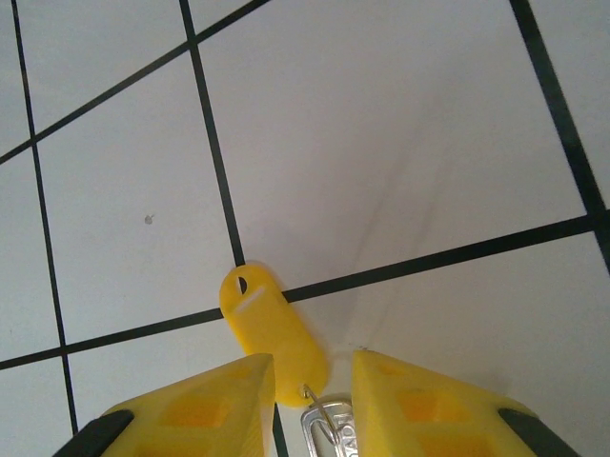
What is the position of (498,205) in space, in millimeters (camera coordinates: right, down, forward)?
(50, -7, 97)

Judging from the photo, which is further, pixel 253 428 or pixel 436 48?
pixel 436 48

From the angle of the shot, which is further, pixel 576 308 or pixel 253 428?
pixel 576 308

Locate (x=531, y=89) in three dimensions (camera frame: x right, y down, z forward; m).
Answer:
(0.058, -0.036, 0.095)

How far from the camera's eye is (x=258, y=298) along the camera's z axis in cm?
12.3

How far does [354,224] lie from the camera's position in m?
0.113

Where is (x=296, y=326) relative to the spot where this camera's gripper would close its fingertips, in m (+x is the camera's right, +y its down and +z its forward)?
(-0.005, -0.005, 0.024)

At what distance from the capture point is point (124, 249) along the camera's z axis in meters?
0.151

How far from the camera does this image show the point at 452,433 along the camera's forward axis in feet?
0.187

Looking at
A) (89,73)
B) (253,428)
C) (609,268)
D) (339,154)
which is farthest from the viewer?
(89,73)

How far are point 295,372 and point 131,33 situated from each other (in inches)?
5.85

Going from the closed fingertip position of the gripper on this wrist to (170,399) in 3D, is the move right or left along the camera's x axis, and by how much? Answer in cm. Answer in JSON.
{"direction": "left", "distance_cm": 2.6}

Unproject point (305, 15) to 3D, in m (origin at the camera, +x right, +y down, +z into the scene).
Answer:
(0.000, -0.071, 0.122)

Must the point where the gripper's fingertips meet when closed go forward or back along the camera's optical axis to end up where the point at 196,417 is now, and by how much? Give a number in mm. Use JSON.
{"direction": "back", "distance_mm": 21}

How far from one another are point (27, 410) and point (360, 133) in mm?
194

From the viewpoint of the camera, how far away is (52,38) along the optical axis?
176mm

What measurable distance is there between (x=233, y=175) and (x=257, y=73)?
0.036 metres

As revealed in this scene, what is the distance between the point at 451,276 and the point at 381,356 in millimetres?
31

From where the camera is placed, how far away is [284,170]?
123 millimetres

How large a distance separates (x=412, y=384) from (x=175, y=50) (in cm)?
14.1

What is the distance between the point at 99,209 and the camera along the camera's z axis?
0.519 ft

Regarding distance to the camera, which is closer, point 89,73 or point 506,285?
point 506,285

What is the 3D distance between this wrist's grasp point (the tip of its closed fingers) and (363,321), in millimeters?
24

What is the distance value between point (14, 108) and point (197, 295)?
0.146 m

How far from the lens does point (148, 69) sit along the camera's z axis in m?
0.150

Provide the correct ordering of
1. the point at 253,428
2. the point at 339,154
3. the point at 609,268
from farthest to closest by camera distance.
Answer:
1. the point at 339,154
2. the point at 609,268
3. the point at 253,428

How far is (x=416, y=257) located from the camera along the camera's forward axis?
105 millimetres
